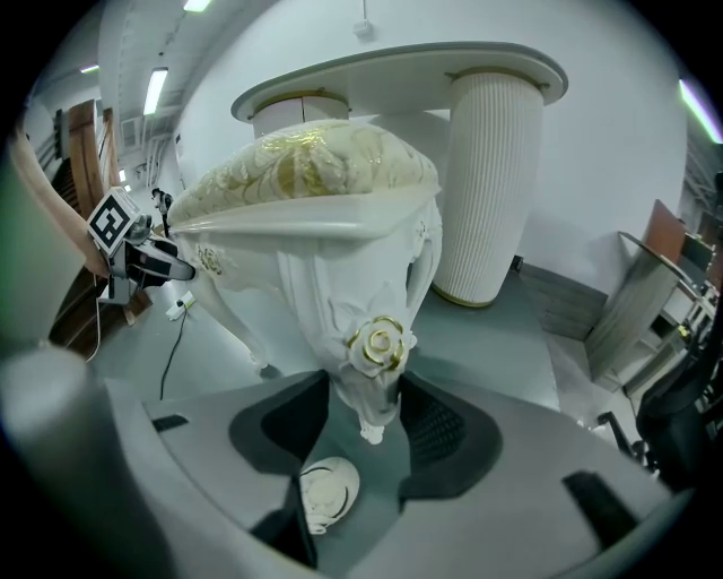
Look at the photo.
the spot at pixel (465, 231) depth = 17.6 in
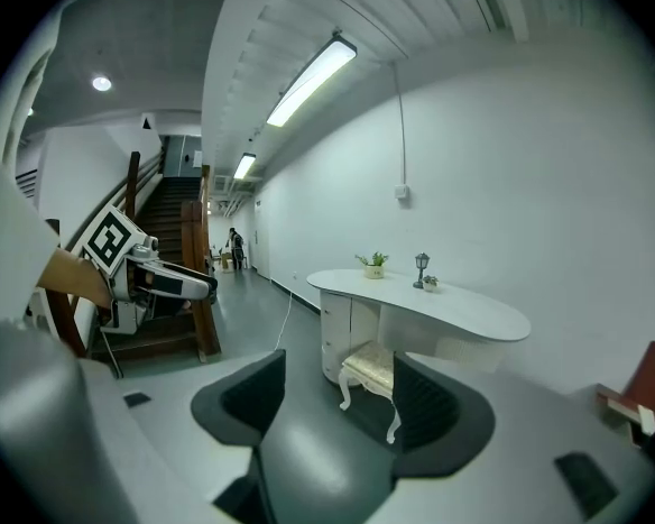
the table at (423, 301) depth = 26.0 in
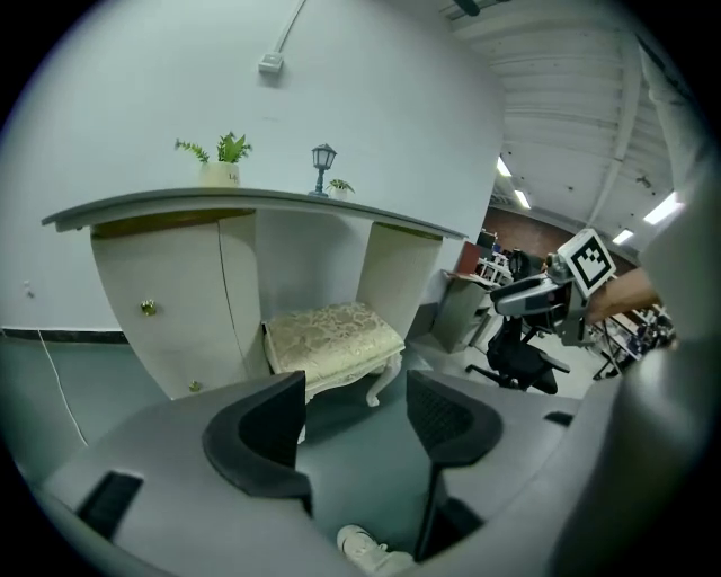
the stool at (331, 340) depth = 17.1 in
